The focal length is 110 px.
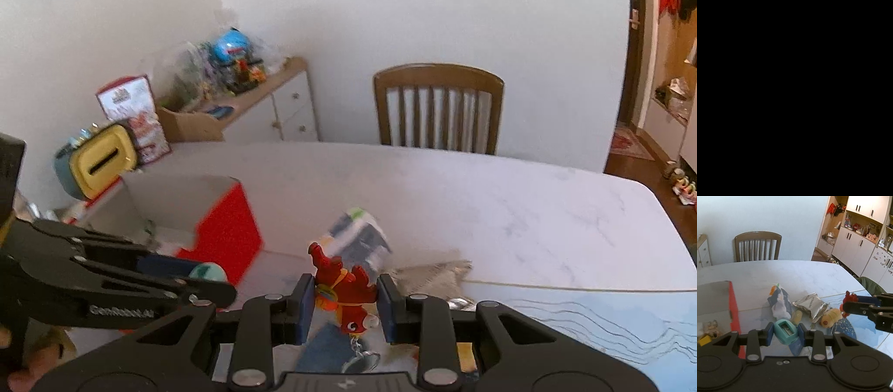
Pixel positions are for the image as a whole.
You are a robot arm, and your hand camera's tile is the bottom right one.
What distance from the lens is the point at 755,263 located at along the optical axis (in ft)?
1.63

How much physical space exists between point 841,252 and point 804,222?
129.1 cm

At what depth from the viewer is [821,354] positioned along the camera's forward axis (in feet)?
0.21

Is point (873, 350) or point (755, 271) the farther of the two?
point (755, 271)

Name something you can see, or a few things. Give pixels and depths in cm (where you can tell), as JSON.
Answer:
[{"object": "yellow block", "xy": [704, 340], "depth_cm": 16.3}, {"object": "silver foil packet", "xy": [811, 305], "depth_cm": 33.8}, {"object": "yellow plush toy", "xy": [830, 318], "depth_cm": 30.5}, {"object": "small pale yellow roll", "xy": [797, 316], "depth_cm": 31.5}, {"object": "small plush toy", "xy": [711, 329], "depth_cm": 20.6}, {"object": "red box", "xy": [734, 308]}]

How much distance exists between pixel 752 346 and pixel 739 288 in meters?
0.35

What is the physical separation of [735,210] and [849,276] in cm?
98.8

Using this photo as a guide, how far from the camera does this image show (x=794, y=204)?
0.80m

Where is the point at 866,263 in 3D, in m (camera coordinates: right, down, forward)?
(1.205, -0.522, 1.584)

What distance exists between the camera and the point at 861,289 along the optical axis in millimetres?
541

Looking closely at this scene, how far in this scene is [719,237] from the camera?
2.387ft

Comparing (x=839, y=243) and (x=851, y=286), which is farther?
(x=839, y=243)

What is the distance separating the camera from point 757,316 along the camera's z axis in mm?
304

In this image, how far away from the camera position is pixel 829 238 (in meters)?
2.24

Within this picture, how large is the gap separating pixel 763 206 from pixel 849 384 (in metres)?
1.07

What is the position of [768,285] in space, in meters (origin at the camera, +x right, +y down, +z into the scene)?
(-0.095, -0.030, 0.406)

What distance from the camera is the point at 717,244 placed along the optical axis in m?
0.76

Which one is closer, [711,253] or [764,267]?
[764,267]
